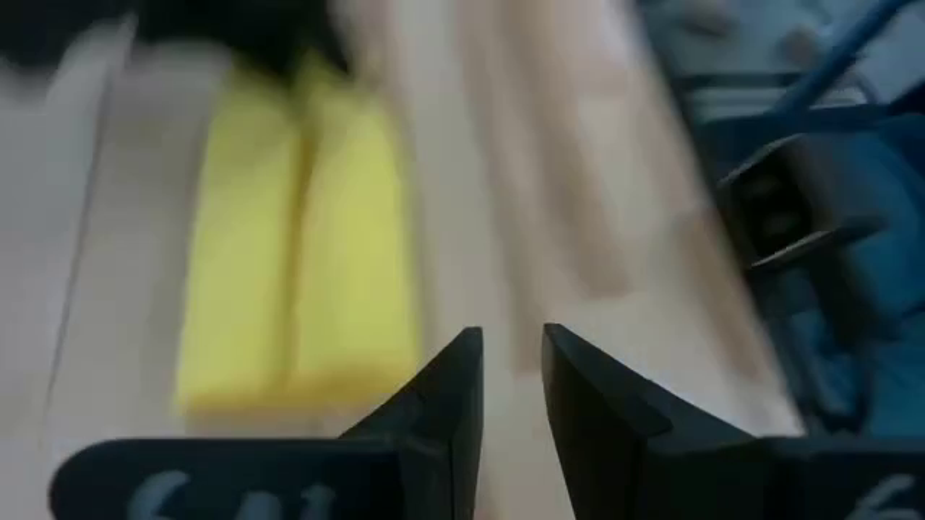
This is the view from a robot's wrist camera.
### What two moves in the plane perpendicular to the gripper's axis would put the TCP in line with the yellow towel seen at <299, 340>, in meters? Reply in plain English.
It's 0.067 metres to the left and 0.023 metres down.

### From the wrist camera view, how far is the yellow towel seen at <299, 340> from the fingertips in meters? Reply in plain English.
About 0.083 metres straight-line.

